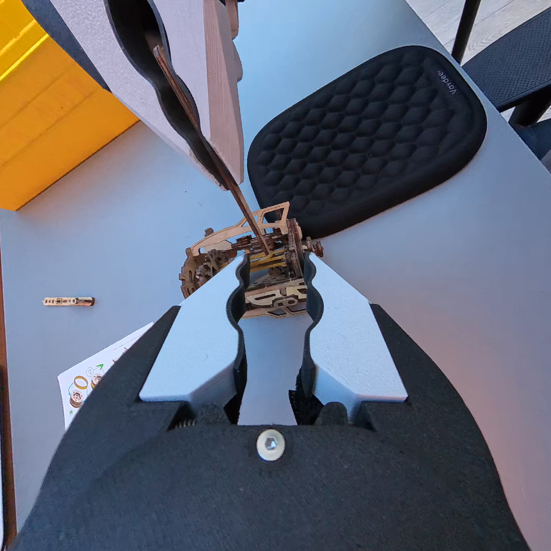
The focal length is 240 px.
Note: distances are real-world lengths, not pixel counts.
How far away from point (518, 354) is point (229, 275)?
0.19 m

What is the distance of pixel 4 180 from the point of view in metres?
0.31

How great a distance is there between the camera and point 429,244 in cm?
18.3

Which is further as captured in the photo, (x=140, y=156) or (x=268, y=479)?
(x=140, y=156)

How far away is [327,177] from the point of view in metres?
0.20

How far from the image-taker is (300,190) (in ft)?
0.67

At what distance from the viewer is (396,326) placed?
0.08 meters

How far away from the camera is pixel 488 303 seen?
16.5 centimetres

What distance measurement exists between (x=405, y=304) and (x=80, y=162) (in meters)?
0.43

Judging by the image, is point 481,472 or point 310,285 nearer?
point 481,472

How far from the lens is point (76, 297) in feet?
0.96

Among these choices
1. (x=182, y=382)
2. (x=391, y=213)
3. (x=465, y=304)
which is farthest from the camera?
(x=391, y=213)

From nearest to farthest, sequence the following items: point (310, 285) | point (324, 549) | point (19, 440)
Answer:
point (324, 549)
point (310, 285)
point (19, 440)

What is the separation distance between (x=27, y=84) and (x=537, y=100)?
2.033 feet

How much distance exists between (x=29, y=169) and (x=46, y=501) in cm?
41.4

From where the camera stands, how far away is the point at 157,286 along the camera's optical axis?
257 mm

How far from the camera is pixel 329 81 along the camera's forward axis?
0.23 m

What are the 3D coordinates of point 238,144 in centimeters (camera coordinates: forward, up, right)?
(11.4, 6.2, -1.7)

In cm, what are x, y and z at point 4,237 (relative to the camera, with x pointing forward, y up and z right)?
(35.8, 5.5, -39.6)

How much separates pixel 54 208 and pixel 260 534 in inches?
17.34

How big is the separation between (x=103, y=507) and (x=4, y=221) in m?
0.51

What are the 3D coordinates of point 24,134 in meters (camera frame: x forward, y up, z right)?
(0.271, 0.156, -0.277)
